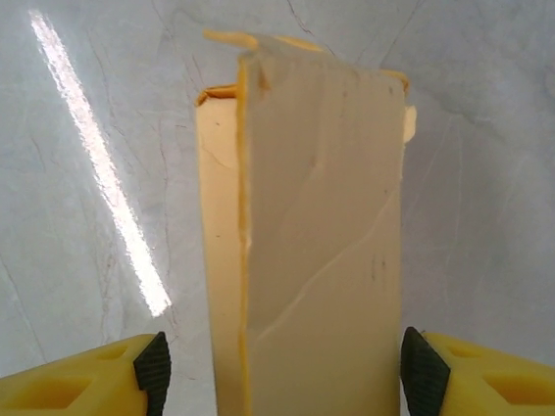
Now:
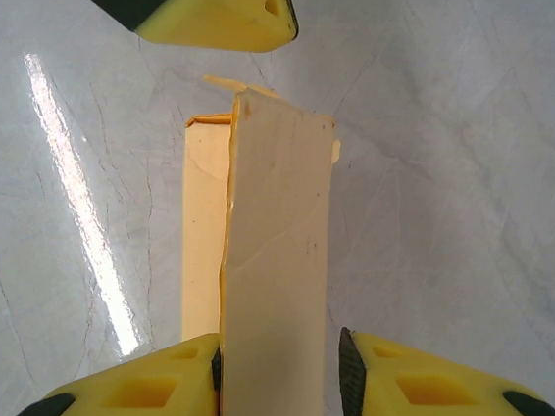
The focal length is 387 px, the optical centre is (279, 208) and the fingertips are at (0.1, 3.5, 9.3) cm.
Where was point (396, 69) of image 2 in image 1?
out of view
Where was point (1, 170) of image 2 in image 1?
out of view
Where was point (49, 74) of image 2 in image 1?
[37, 21]
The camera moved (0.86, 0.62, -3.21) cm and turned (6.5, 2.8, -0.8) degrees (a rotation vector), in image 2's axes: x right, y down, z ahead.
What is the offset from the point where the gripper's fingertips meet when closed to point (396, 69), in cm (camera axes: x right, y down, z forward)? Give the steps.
Same point in image 1: out of view, so can't triangulate
Depth ≈ 20.9 cm
Right of the camera = (x − centre x) × depth / focal length = (396 − 279) × 20.9 / 387 = 6.3 cm
Down from the camera = (y − centre y) × depth / focal length = (69 − 208) × 20.9 / 387 = -7.5 cm
Offset = (right, down, depth) − fingertips = (6.3, -7.5, 20.9) − (0.1, 3.5, 9.3) = (6.2, -11.0, 11.6) cm
Between the fingers? no
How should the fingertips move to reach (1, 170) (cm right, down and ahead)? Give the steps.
Same point in image 1: out of view, so can't triangulate
Depth ≈ 20.7 cm
Right of the camera ≈ -15.1 cm
Down from the camera ≈ -2.1 cm
Offset = (right, down, depth) − fingertips = (-15.1, -2.1, 20.7) − (0.1, 3.5, 9.3) = (-15.2, -5.6, 11.4) cm
Between the fingers? no
